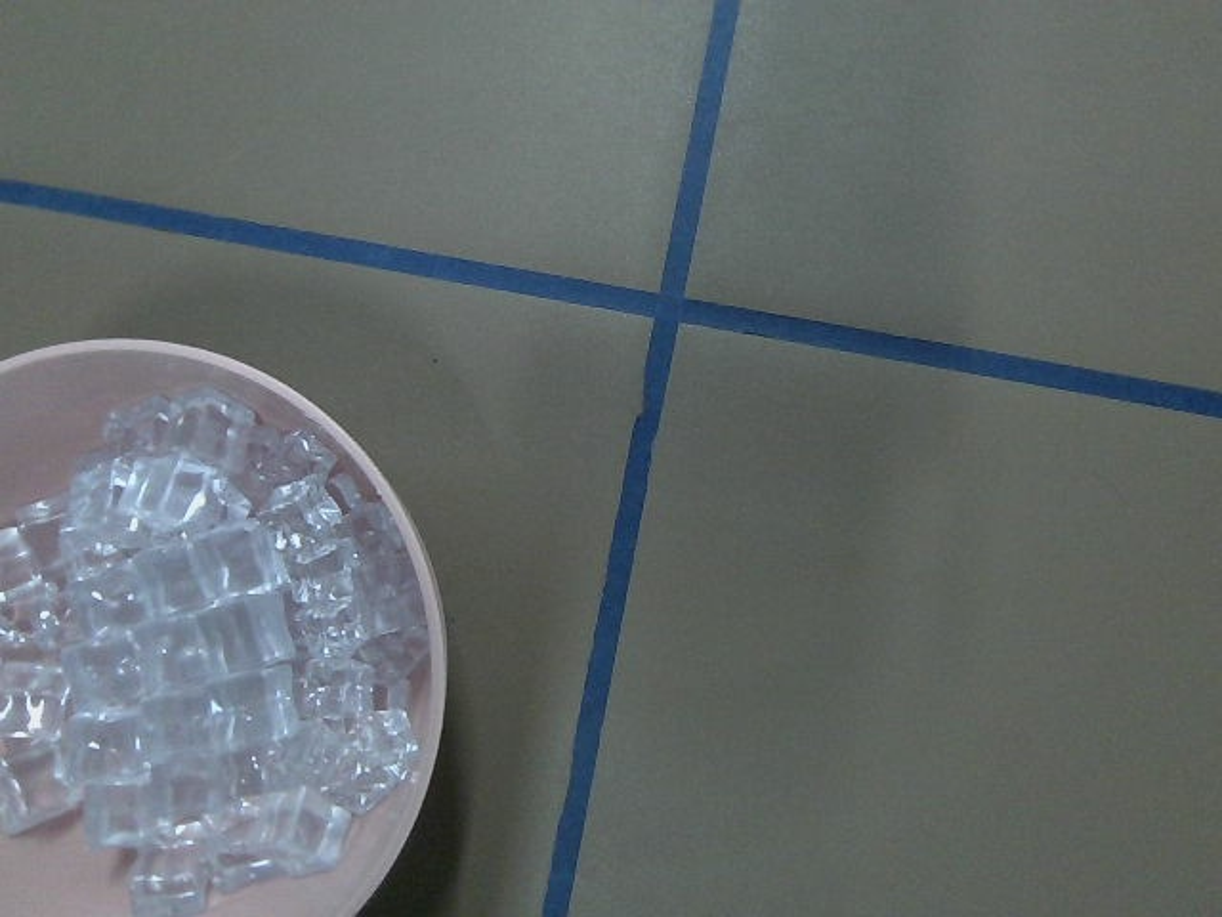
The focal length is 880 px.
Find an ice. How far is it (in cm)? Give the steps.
Pixel: (35, 797)
Endpoints: (14, 755), (44, 819)
Span in the image = √((44 − 14)² + (819 − 755)²) = 71 px
Actual span ≈ 2.5 cm
Depth = focal length × actual span ÷ span in the image = 880 × 2.5 ÷ 71 = 31.0 cm
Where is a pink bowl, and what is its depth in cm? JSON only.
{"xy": [58, 390], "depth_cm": 28.5}
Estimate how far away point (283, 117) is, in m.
0.368
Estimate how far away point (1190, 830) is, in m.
0.340
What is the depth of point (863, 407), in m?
0.353
